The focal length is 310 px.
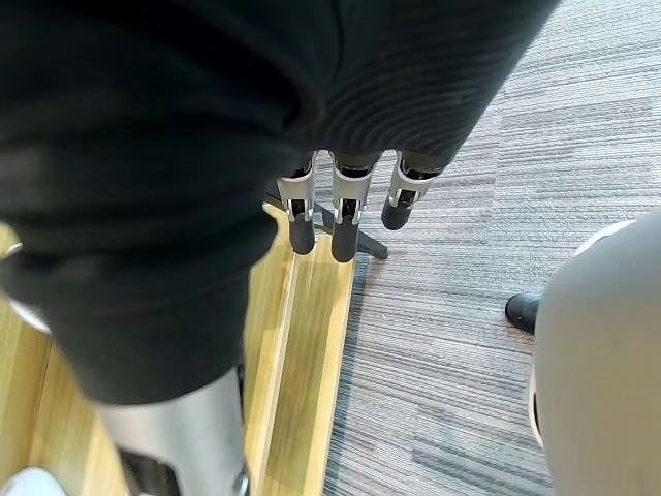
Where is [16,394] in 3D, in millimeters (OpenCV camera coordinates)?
(-360, 157, 356)

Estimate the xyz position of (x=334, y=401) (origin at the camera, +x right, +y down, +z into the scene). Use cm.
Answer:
(2.1, 25.3, 55.9)

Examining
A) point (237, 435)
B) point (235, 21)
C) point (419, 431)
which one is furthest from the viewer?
point (419, 431)

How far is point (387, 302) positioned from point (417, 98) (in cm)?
58.1

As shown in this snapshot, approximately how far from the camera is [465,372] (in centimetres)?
53.1

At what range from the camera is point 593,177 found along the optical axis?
0.48 metres

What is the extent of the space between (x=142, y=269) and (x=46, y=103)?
23mm

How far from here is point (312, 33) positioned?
4.2 cm

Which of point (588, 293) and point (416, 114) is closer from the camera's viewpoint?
point (416, 114)

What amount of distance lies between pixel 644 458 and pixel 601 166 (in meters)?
0.51

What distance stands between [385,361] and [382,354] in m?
0.01

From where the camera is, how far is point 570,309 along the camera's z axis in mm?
131

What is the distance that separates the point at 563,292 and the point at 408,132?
116 mm

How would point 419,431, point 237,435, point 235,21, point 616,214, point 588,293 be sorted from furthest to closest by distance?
point 419,431 → point 616,214 → point 588,293 → point 237,435 → point 235,21

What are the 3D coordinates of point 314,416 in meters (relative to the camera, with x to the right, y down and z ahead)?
(-0.014, 0.281, 0.559)

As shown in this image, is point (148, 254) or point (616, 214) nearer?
point (148, 254)

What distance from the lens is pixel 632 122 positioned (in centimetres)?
45.9

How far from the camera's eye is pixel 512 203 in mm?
531

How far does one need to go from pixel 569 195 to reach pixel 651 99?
0.18 m

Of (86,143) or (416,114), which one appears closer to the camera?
(86,143)

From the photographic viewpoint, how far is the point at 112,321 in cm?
4.8

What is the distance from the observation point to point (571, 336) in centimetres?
12.8

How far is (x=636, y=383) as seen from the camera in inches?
3.94
